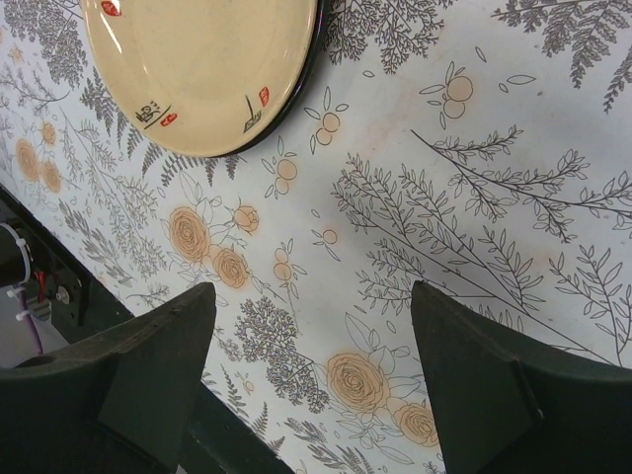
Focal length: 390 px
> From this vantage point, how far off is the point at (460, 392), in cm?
~9.7 centimeters.
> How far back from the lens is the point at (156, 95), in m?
~0.225 meters.
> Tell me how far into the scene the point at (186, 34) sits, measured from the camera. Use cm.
~20.8 centimeters.
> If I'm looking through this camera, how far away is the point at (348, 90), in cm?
~18.0 centimeters.
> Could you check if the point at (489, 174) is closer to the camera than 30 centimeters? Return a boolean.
True
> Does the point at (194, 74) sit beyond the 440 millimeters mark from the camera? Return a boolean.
False
